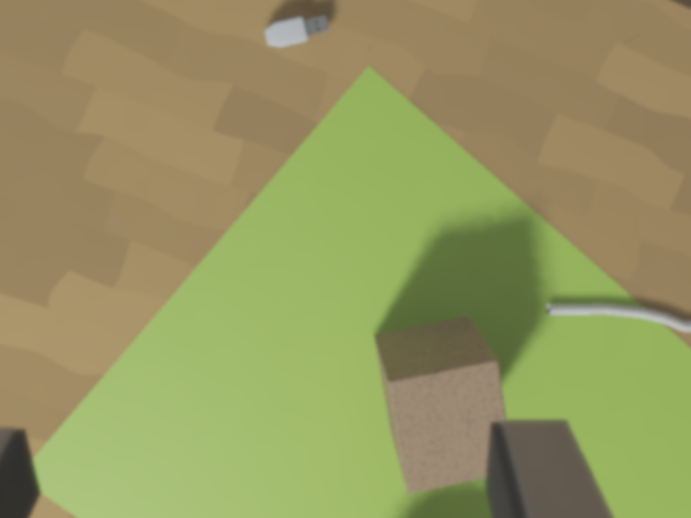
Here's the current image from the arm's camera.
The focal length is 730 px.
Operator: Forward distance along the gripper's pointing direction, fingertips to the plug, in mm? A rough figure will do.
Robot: around 291 millimetres
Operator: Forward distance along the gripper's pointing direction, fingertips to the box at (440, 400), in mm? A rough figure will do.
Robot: around 197 millimetres
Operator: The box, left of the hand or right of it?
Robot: right
